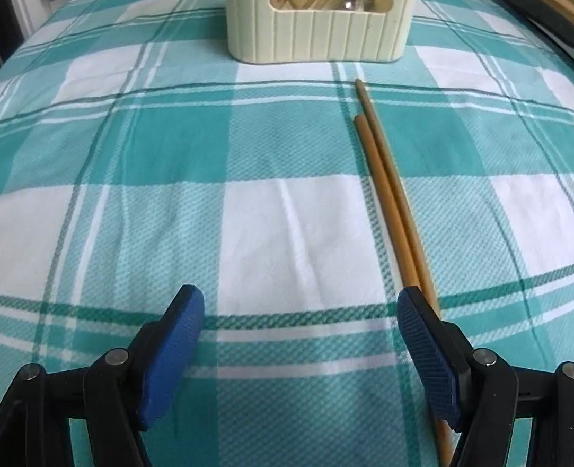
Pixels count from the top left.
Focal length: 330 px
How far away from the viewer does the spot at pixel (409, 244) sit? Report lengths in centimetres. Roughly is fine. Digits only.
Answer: 15
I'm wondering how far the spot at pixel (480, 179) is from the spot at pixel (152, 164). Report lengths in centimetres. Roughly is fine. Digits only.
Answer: 20
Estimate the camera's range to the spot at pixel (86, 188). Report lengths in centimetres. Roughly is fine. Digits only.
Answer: 17
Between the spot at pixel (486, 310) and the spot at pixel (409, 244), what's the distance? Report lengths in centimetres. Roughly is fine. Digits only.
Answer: 5
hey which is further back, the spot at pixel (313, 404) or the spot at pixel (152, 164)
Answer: spot at pixel (152, 164)
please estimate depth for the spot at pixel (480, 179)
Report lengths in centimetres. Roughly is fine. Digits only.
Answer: 18
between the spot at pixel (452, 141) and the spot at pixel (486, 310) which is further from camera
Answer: spot at pixel (452, 141)
